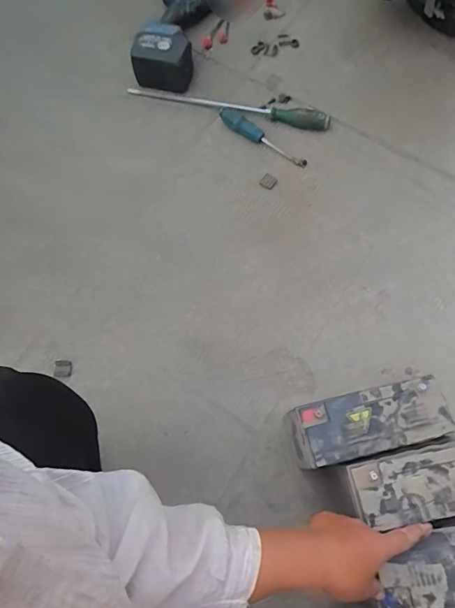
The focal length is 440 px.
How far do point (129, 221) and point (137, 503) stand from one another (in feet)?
2.189

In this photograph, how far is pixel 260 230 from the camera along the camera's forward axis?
2.657ft

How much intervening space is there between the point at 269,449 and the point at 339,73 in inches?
31.42

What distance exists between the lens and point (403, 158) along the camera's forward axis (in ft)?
2.819

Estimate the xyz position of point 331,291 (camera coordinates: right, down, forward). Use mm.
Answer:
(187, -22, 781)

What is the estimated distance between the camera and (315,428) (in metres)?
0.532

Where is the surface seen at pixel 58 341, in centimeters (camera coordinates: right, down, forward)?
(-29.1, 6.4, 75.4)

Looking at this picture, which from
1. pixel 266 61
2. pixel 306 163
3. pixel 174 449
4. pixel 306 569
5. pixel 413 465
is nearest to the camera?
pixel 306 569

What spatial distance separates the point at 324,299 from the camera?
0.778m

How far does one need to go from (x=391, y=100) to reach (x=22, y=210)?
0.812m

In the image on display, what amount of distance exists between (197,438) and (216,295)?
24.4 cm

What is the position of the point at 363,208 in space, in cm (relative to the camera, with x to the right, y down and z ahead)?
(25.6, -17.9, 82.1)

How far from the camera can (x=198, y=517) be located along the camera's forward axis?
1.323 ft

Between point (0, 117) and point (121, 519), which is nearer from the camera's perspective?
point (121, 519)

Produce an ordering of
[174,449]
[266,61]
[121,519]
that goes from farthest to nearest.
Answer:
[266,61]
[174,449]
[121,519]

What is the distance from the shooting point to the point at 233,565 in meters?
0.378

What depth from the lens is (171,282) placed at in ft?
2.542

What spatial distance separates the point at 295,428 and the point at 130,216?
1.879ft

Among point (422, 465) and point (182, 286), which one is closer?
point (422, 465)

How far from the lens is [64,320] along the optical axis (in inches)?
29.99

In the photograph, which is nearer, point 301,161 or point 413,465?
point 413,465

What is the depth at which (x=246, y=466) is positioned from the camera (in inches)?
26.80

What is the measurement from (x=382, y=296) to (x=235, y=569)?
53.2 centimetres
